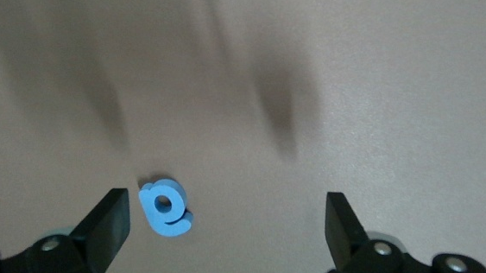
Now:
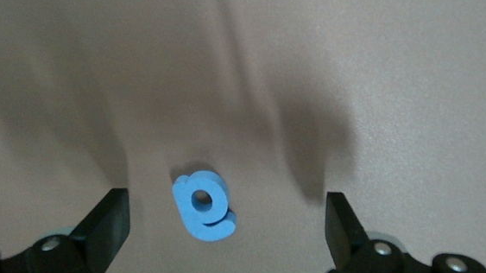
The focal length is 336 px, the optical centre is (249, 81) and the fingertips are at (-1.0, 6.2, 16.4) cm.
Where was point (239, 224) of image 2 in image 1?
[195, 222]
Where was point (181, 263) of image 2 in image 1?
[149, 254]
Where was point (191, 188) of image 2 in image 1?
[154, 194]
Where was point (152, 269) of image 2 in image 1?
[124, 261]
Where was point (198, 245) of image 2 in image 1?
[162, 240]
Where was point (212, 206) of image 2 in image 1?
[172, 208]
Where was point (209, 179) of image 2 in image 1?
[168, 186]
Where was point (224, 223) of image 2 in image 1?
[182, 221]
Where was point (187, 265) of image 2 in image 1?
[154, 256]
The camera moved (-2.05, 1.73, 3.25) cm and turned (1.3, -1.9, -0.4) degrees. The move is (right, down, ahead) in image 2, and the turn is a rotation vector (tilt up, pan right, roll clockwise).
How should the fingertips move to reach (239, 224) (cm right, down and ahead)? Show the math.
Match in image 1: (195, 222)
Lens distortion: small
Corrected for the turn = (195, 222) rotated by (-1.3, 1.9, 0.4) degrees = (205, 230)
Disparity in x = 205 - 239 = -34 px
Pixels from centre = 205 - 249 = -44 px
Depth = (focal length · move right - pixels from centre · move ahead) / disparity = (336 · (-2.05) - (-44) · 3.25) / (-34) = (-688.8 - (-143)) / (-34) = -545.8 / (-34) = 16.1 cm
Right of the camera = (x - centre x) · depth / focal length = (239 - 249) · 16.1 / 336 = -0.5 cm
Down from the camera = (y - centre y) · depth / focal length = (224 - 81) · 16.1 / 336 = 6.9 cm
From the fingertips = (right, down, depth) - fingertips = (-0.5, 6.9, 16.1) - (-1.0, 6.2, 16.4) = (0.5, 0.7, -0.3) cm
Between the fingers? yes
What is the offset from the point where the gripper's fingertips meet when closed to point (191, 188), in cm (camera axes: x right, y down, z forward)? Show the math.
Match in image 1: (154, 194)
Lens distortion: small
Corrected for the turn = (154, 194) rotated by (-1.3, 1.9, 0.4) degrees = (164, 201)
Disparity in x = 164 - 191 = -27 px
Pixels from centre = 164 - 249 = -85 px
Depth = (focal length · move right - pixels from centre · move ahead) / disparity = (336 · (-2.05) - (-85) · 3.25) / (-27) = (-688.8 - (-276.25)) / (-27) = -412.55 / (-27) = 15.3 cm
Right of the camera = (x - centre x) · depth / focal length = (191 - 249) · 15.3 / 336 = -2.6 cm
Down from the camera = (y - centre y) · depth / focal length = (188 - 81) · 15.3 / 336 = 4.9 cm
From the fingertips = (right, down, depth) - fingertips = (-2.6, 4.9, 15.3) - (-1.0, 6.2, 16.4) = (-1.6, -1.3, -1.1) cm
Between the fingers? maybe
